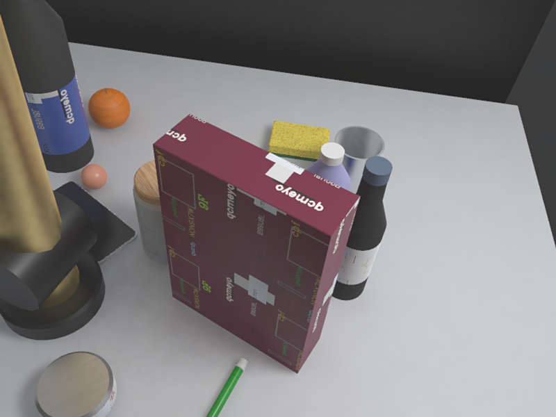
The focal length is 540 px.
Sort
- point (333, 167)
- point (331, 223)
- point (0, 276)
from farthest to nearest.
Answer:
point (333, 167), point (0, 276), point (331, 223)

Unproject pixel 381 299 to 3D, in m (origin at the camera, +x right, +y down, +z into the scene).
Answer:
(0.143, 0.127, 0.750)

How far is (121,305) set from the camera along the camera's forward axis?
0.713 m

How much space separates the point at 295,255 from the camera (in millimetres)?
508

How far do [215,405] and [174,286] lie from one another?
0.161 meters

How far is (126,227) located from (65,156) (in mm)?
161

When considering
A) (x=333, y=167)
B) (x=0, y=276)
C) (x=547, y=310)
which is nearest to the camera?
(x=0, y=276)

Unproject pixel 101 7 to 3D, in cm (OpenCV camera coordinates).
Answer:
(-36.9, -41.9, 112.8)

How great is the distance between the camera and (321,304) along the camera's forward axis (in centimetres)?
58.5

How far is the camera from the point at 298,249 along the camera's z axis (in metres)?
0.499

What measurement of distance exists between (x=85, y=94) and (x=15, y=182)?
534mm

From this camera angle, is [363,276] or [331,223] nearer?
[331,223]

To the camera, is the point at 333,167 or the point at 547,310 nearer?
the point at 333,167

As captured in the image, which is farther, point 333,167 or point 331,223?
point 333,167

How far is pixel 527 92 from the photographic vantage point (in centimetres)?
225.2

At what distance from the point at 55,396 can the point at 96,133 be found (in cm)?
47.6

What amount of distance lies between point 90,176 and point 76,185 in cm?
3.9

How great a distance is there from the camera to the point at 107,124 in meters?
0.907

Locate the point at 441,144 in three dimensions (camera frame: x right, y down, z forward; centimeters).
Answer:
(29.6, -11.5, 97.6)

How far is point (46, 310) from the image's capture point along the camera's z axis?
26.04 inches

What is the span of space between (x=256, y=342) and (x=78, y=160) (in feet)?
1.376

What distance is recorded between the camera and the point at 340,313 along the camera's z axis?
0.730 m

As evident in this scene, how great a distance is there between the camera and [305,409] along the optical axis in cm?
64.1
